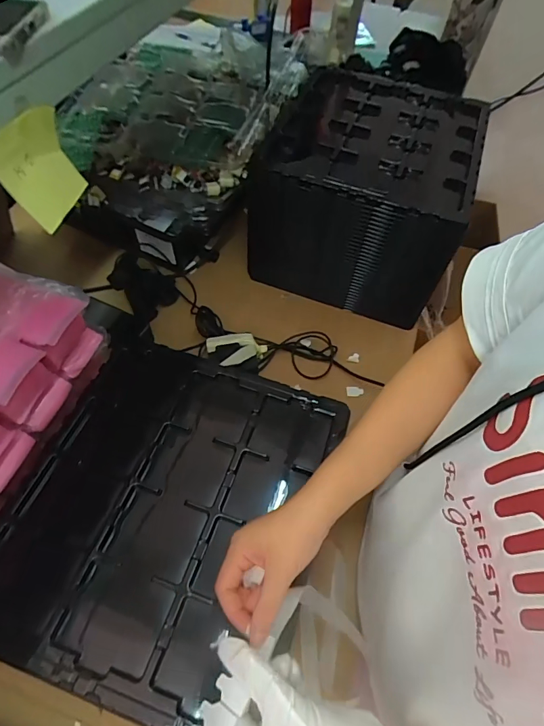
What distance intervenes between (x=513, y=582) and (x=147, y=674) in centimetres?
33.5

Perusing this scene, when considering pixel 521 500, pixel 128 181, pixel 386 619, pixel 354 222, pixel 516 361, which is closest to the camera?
pixel 521 500

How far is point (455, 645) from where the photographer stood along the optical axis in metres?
0.274

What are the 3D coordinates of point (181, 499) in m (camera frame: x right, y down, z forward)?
(-0.104, 0.157, 0.468)

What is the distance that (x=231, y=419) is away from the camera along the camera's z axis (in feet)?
1.709

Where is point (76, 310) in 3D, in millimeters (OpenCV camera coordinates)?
(-236, -63, 490)

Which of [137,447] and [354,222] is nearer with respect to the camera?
[137,447]

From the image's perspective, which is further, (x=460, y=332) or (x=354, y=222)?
(x=354, y=222)

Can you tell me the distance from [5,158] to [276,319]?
50.1cm

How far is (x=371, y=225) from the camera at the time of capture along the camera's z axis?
625mm

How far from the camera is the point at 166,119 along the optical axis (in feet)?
2.339

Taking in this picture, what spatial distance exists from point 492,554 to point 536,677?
0.060 m

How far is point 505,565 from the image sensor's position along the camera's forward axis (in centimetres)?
23.7

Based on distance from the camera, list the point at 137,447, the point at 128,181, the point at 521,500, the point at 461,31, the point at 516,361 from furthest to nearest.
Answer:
the point at 461,31 > the point at 128,181 > the point at 137,447 > the point at 516,361 > the point at 521,500

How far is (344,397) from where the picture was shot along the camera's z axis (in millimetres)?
683

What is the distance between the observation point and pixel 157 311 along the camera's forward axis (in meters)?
0.732

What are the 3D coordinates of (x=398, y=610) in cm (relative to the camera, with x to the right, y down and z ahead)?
(11.2, 21.9, 35.9)

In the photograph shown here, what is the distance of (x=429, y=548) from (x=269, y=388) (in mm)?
286

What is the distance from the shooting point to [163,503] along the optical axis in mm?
464

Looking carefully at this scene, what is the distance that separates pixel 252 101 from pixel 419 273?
1.480 feet

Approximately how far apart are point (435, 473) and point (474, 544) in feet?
0.211

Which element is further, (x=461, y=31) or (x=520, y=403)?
(x=461, y=31)

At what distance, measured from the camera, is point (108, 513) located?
0.453 m
